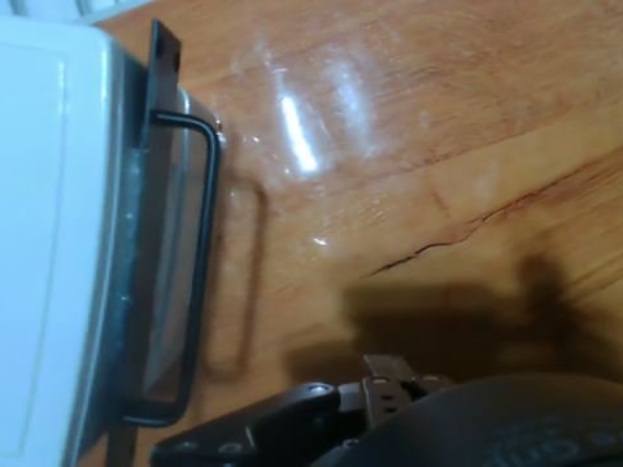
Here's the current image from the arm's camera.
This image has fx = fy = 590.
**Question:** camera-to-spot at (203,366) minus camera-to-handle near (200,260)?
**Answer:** roughly 6.8 inches

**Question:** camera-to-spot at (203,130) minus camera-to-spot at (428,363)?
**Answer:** roughly -6.8 inches

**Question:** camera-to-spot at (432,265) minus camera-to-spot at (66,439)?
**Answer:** roughly 7.6 inches

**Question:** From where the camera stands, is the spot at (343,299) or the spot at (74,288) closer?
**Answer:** the spot at (74,288)

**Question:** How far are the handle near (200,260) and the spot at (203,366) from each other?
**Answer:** roughly 7.7 inches

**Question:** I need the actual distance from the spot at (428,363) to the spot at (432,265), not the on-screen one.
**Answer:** roughly 2.7 inches

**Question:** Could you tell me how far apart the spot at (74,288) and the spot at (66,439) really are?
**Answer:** roughly 2.2 inches

